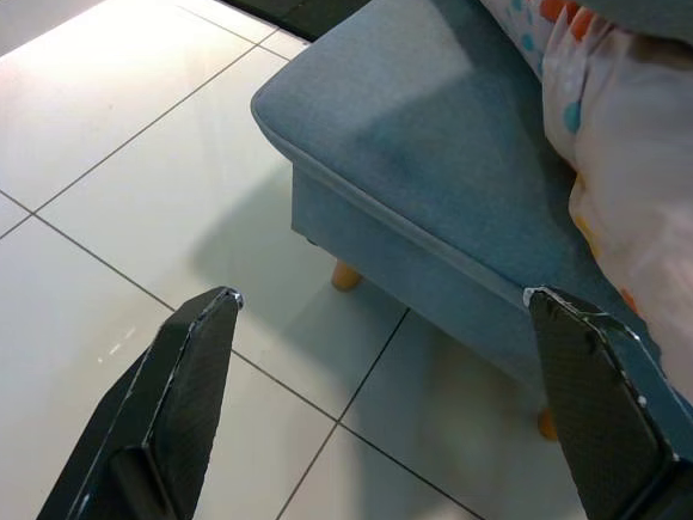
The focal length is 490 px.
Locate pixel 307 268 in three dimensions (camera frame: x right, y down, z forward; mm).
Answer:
(-61, 13, 778)

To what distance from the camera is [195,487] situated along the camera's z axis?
84 mm

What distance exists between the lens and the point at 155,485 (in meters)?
0.072

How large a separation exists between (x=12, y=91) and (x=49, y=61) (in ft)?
0.321

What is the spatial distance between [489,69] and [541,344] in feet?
1.316

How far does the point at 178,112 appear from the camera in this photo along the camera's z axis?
0.906 metres

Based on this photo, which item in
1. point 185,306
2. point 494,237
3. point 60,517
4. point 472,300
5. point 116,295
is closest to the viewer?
point 60,517

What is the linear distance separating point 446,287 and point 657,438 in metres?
0.418

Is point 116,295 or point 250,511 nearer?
point 250,511

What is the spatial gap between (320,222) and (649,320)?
1.179 ft

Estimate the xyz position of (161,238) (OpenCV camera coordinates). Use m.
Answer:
(-0.290, -0.034, 0.773)

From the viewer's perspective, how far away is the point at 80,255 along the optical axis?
74.2cm

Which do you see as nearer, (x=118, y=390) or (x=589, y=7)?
(x=118, y=390)

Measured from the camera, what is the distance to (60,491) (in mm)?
63

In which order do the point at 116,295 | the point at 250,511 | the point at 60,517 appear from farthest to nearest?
1. the point at 116,295
2. the point at 250,511
3. the point at 60,517

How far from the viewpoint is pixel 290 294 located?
74.9cm

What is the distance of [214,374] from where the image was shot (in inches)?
3.75

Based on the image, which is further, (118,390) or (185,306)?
(185,306)

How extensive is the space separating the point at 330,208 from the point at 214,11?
0.798 m

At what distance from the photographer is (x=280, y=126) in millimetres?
431

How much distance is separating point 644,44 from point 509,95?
0.148m

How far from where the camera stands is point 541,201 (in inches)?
14.95

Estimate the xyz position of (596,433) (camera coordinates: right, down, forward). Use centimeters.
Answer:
(4.1, 2.8, 8.0)
